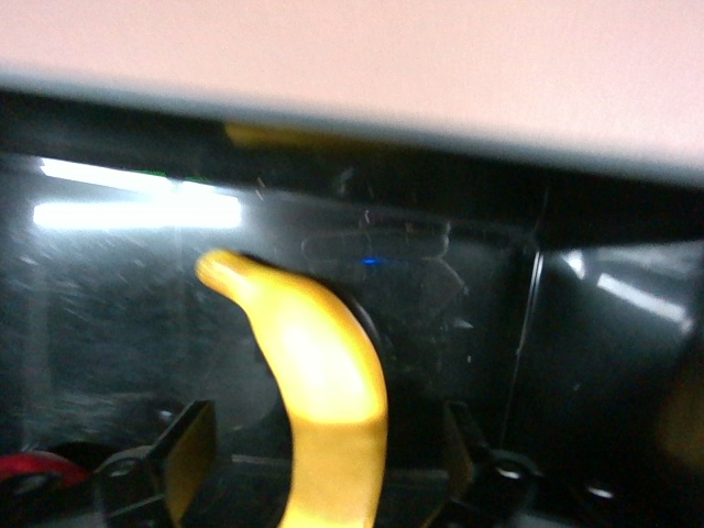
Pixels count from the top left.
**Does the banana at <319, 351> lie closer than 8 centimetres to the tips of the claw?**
yes

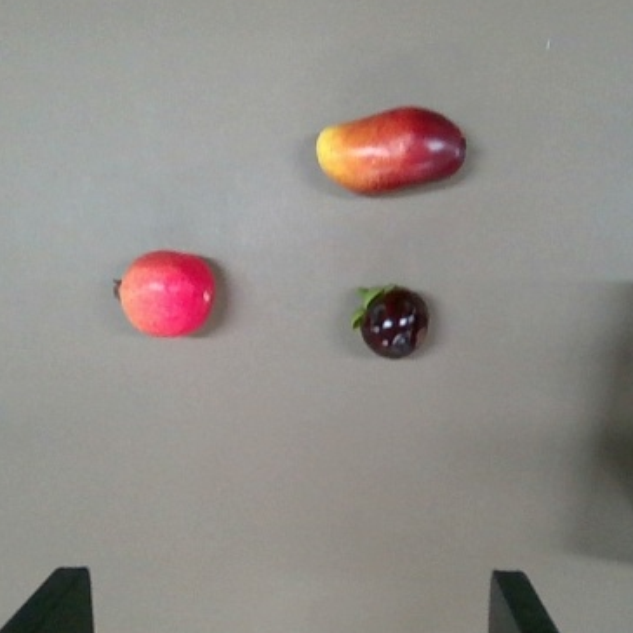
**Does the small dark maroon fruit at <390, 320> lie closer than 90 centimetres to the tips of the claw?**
yes

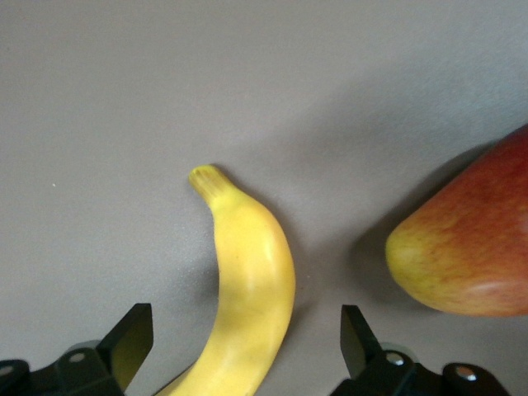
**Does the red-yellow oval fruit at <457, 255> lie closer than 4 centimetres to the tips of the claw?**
no

